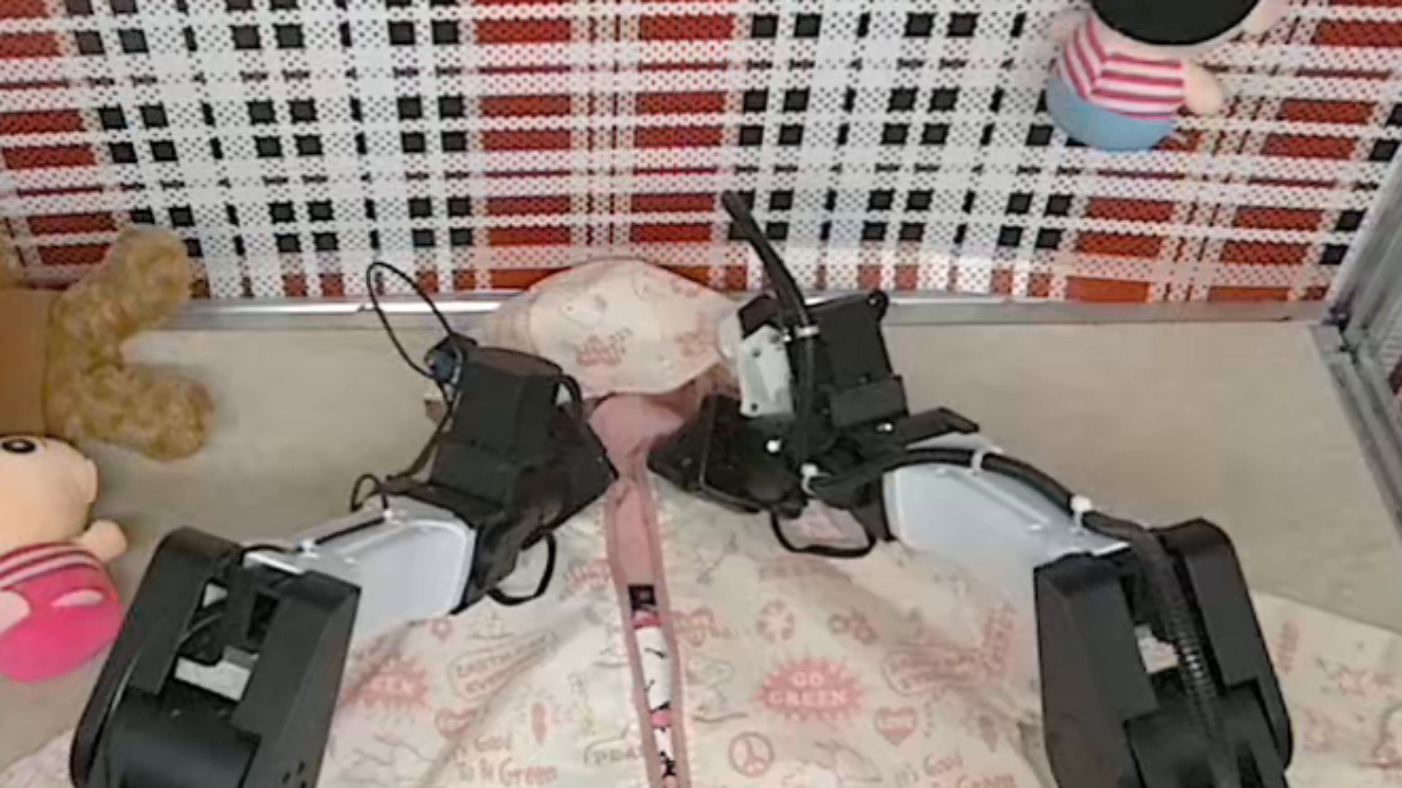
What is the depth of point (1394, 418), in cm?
122.9
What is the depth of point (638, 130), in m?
1.174
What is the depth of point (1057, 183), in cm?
120.8
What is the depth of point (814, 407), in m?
0.947
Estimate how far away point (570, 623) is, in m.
1.043
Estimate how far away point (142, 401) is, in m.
1.075
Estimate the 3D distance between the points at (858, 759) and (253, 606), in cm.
44.3
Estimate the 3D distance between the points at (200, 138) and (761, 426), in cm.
48.0
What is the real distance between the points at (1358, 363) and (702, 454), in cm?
59.5
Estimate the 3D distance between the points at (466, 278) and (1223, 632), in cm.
73.3
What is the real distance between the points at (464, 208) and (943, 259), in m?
0.397
